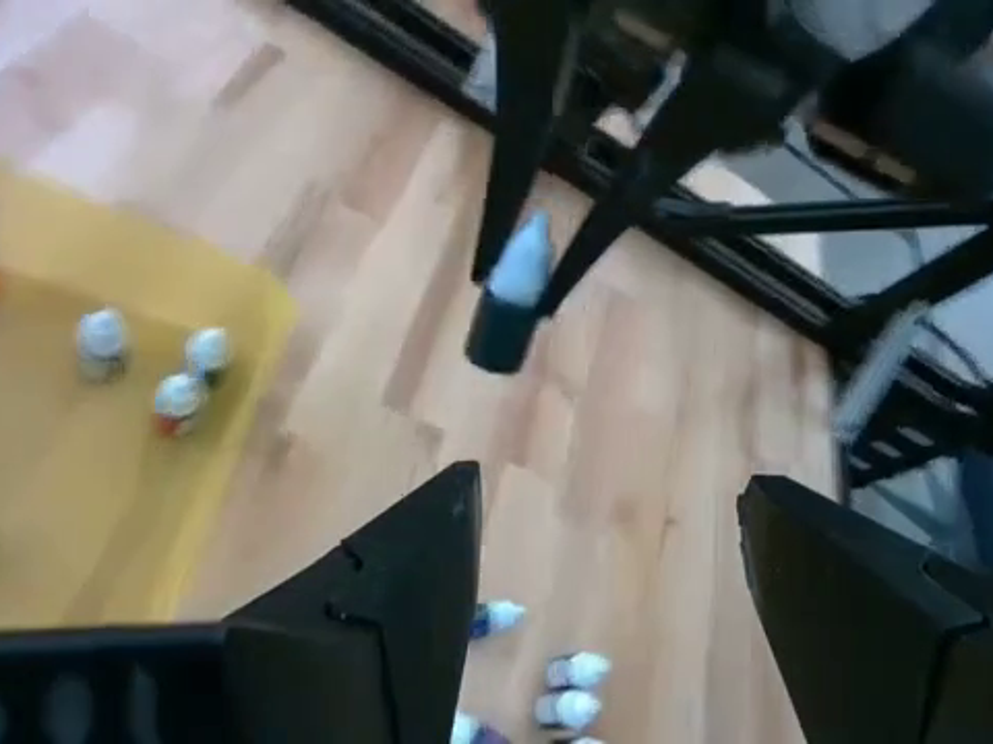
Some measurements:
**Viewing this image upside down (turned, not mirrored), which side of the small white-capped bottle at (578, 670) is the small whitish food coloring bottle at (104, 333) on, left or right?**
right

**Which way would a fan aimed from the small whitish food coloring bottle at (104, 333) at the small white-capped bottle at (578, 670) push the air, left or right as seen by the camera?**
right

